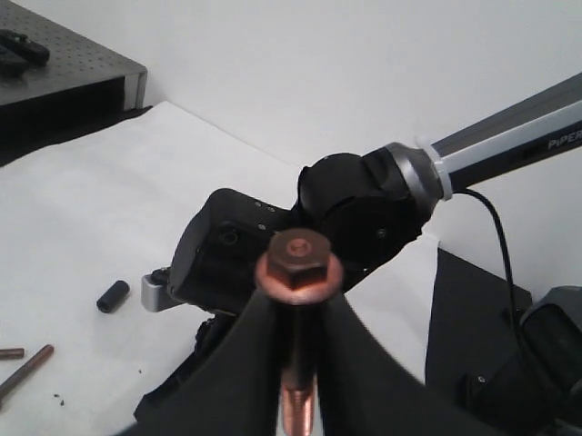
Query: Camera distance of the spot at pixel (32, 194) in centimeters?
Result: 56.8
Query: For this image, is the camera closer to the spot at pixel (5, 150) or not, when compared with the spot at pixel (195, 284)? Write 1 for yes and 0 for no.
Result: 0
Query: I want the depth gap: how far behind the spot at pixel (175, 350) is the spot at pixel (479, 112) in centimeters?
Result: 22.9
